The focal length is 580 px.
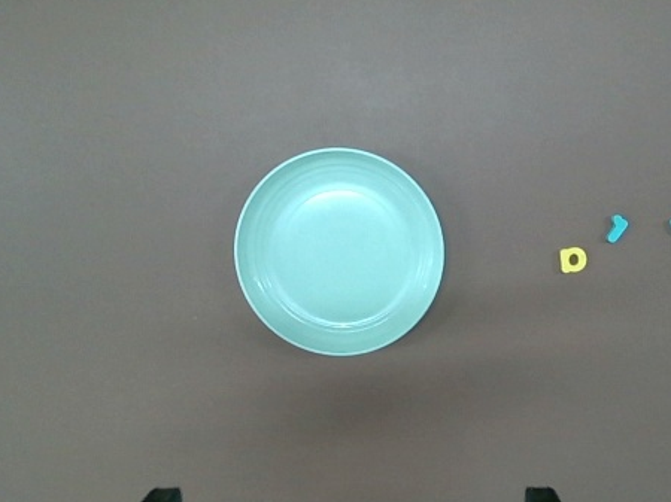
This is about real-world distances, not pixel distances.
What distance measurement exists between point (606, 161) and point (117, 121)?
47.2 centimetres

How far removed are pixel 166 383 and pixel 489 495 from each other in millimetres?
359

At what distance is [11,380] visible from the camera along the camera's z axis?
0.62m

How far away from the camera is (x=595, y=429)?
0.57 meters

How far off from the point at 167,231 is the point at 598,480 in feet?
1.69

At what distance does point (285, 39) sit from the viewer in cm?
55.7

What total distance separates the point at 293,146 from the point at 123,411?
326 millimetres

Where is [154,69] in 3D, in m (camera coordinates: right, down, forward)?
(-0.169, -0.171, 0.572)

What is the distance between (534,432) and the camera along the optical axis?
22.69 inches

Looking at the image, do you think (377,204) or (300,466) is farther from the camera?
(300,466)

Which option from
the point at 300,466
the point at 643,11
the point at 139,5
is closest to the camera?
the point at 643,11

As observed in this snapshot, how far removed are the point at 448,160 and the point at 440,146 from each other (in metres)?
0.01

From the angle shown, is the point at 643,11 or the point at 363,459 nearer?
the point at 643,11

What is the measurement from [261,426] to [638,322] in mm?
402

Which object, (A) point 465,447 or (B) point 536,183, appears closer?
(B) point 536,183

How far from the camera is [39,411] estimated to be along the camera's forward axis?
0.62 metres

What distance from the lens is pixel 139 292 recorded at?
1.964 ft

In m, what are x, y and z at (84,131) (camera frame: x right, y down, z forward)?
(-0.239, -0.114, 0.585)

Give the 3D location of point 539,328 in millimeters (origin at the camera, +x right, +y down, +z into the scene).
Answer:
(206, 78, 564)

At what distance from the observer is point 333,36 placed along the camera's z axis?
1.810 feet

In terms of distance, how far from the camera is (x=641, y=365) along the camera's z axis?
558mm

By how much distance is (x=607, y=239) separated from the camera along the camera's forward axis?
0.55 m

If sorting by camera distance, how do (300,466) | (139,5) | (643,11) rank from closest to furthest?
(643,11)
(139,5)
(300,466)
